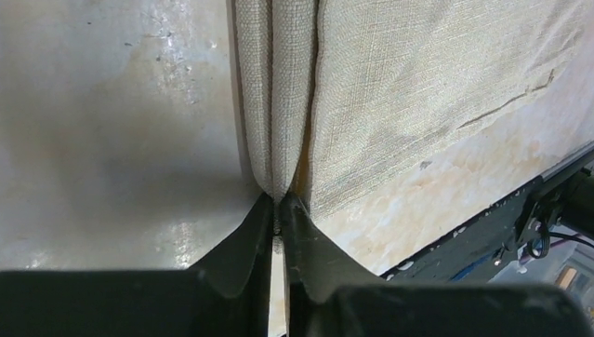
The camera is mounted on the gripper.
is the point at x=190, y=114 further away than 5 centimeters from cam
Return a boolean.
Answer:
True
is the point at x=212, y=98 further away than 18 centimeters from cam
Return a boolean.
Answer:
False
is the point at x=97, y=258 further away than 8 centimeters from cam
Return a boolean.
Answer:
True
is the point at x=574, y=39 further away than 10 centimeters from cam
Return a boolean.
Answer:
True
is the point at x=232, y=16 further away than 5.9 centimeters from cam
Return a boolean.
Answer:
True
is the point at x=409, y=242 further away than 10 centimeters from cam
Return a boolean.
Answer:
True
